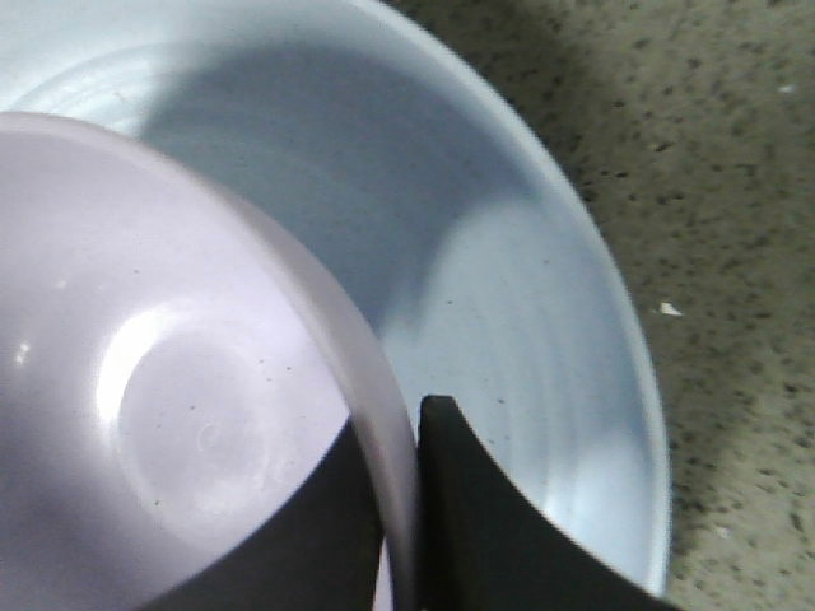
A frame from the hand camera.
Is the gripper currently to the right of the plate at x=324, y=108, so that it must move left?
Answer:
Yes.
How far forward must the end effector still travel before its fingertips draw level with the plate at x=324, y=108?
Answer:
Around 4.9 centimetres forward.
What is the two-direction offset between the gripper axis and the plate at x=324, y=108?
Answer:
Go 1.9 centimetres left and 5.8 centimetres up.
